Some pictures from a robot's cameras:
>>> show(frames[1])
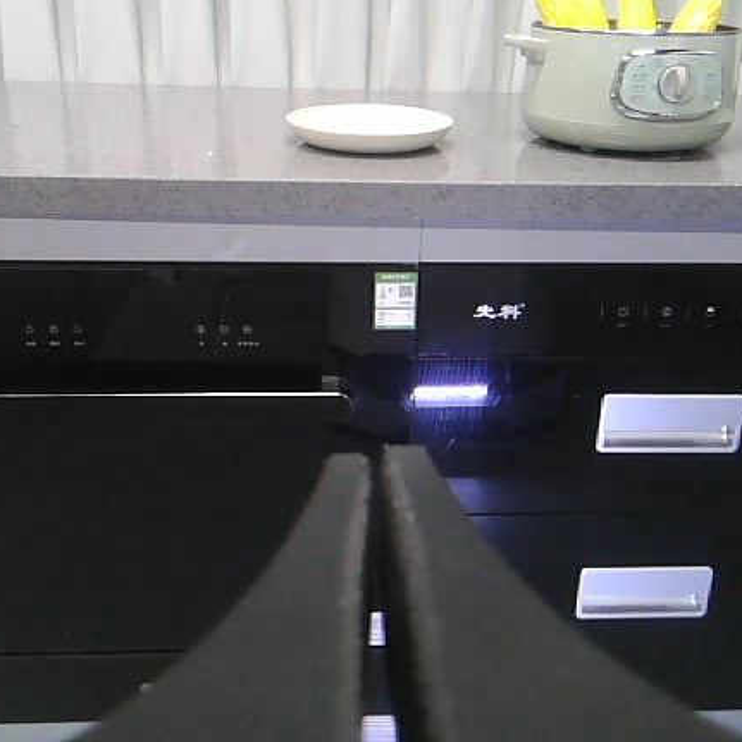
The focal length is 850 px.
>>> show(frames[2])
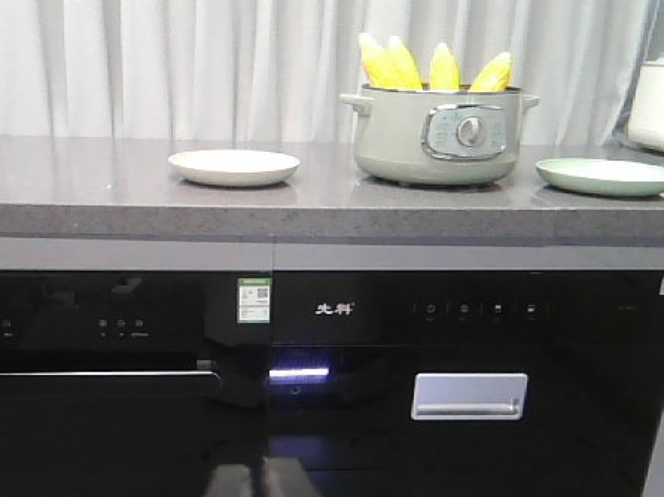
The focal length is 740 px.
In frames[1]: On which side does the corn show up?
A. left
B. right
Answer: B
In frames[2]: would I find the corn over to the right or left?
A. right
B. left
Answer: A
